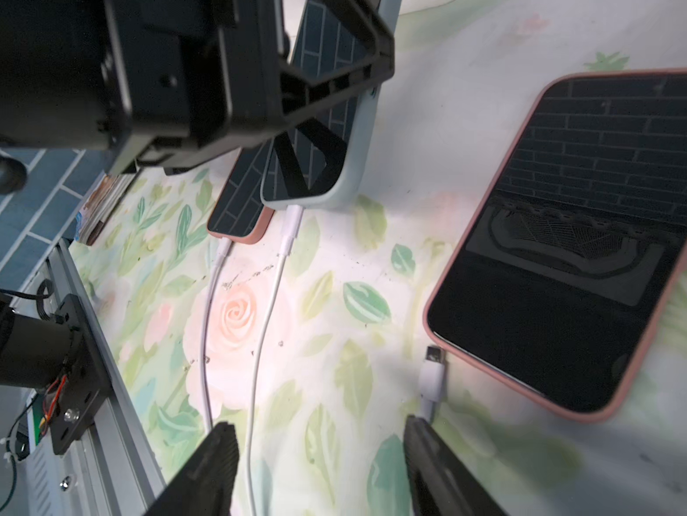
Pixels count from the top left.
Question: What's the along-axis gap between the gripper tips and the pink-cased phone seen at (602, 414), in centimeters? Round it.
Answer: Approximately 1 centimeter.

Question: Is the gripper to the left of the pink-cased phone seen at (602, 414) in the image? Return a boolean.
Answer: True

